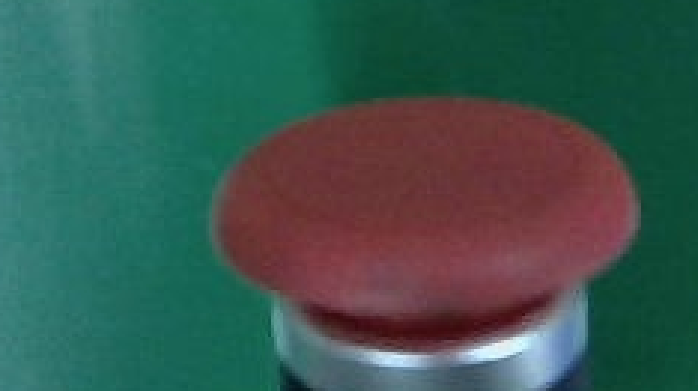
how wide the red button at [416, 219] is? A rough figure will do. 4 cm.
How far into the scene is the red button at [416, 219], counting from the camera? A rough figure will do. 13 cm.
